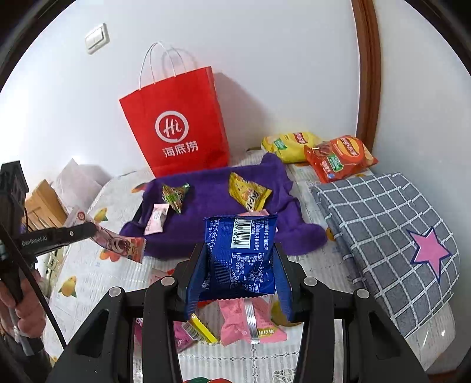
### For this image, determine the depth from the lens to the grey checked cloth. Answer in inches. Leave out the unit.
10.6

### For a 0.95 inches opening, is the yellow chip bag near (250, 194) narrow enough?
no

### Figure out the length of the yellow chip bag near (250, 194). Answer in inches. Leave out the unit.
3.1

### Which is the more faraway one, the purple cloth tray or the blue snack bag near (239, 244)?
purple cloth tray

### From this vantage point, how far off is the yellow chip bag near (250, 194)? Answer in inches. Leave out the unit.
13.5

